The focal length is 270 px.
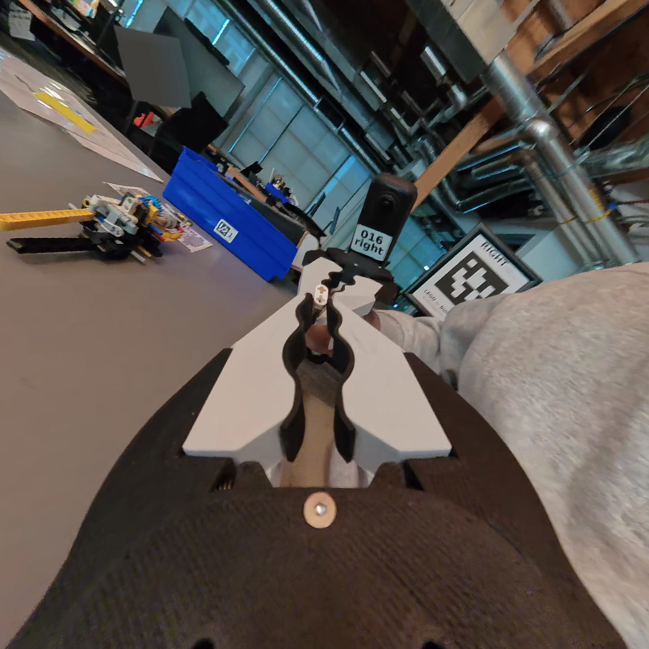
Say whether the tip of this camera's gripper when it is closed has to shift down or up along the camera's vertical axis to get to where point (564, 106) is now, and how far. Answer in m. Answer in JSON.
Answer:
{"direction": "up", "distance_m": 2.047}

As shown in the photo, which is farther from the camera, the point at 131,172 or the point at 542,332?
the point at 131,172

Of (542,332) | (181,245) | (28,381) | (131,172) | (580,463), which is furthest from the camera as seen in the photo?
(131,172)

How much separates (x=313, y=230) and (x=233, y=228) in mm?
1339

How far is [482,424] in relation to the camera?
0.231 ft

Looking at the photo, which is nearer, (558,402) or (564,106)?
(558,402)

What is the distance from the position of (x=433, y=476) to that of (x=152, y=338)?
24.0cm

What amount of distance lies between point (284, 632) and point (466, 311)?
17.04 inches

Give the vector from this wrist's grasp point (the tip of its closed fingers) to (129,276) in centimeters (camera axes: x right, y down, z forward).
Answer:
(-19.4, -3.4, 12.0)

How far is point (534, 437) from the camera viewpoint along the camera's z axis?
22.6 cm

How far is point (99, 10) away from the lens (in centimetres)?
252.7

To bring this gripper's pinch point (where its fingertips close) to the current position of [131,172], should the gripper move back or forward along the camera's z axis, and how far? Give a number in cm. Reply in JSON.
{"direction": "forward", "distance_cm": 36.2}

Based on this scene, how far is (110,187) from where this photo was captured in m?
0.40

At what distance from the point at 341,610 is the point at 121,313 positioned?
0.848 ft

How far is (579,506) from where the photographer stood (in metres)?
0.19

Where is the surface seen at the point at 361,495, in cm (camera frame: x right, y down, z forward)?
(0.7, 3.3, 5.2)

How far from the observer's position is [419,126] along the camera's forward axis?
12.812 ft

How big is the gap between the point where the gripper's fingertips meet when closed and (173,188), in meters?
0.54

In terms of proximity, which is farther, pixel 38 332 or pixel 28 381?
pixel 38 332

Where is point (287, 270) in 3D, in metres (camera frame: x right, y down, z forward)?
(-0.082, -0.119, 0.596)

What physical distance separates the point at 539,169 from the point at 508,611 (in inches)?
127.09

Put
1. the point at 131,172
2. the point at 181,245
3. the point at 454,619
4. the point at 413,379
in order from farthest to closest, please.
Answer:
the point at 131,172, the point at 181,245, the point at 413,379, the point at 454,619

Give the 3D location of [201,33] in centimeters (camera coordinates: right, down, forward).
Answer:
(-213.8, -506.8, 473.9)

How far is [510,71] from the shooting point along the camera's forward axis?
211.2 cm

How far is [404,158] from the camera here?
4.86m

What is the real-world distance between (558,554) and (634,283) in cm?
35.1

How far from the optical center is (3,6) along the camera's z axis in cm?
314.6
